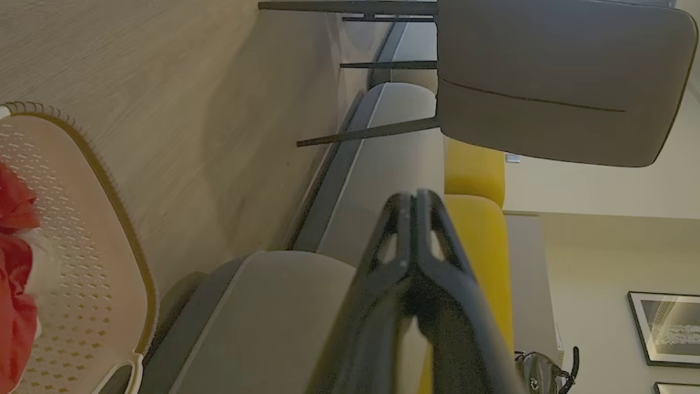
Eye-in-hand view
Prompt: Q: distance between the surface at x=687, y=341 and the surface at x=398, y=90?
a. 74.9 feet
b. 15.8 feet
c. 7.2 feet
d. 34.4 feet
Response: c. 7.2 feet

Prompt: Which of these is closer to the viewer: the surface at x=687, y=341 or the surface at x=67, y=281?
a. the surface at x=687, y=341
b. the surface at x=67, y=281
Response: b. the surface at x=67, y=281

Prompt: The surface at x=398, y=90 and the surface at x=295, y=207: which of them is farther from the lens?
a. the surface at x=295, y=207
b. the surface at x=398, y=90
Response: b. the surface at x=398, y=90

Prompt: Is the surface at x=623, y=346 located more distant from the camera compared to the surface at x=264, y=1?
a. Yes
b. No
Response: a. Yes

